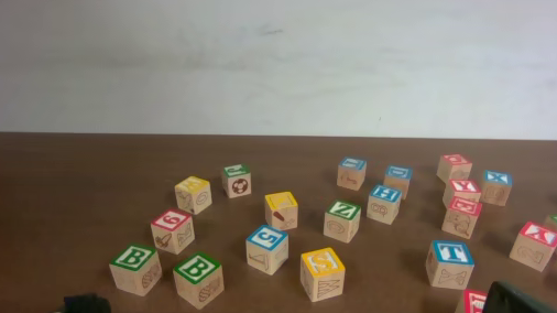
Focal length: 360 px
Prompt: Verify: width of the cube at [137, 271] > 2 centimetres?
A) Yes
B) No
Response: A)

Prompt: The block at [198, 272]: how wide?
A) 4.6 centimetres
B) 3.1 centimetres
C) 2.1 centimetres
D) 6.8 centimetres
Response: A)

